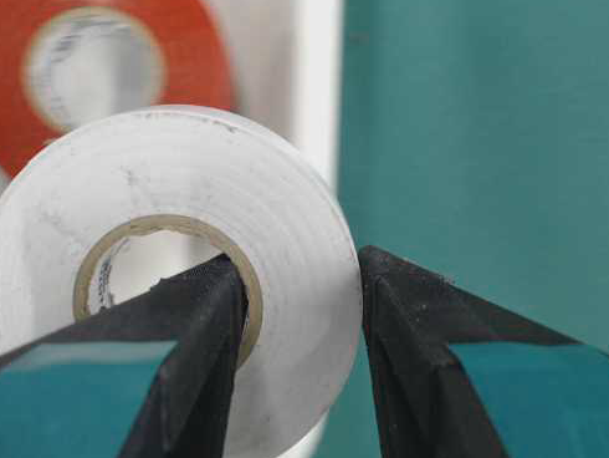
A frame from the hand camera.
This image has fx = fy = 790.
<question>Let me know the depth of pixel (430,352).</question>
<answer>86 mm</answer>
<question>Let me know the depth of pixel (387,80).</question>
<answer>235 mm</answer>
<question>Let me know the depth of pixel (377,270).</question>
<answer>124 mm</answer>
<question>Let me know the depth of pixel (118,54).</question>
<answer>230 mm</answer>
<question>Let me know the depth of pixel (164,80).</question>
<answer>209 mm</answer>
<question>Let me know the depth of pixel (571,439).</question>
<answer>68 mm</answer>
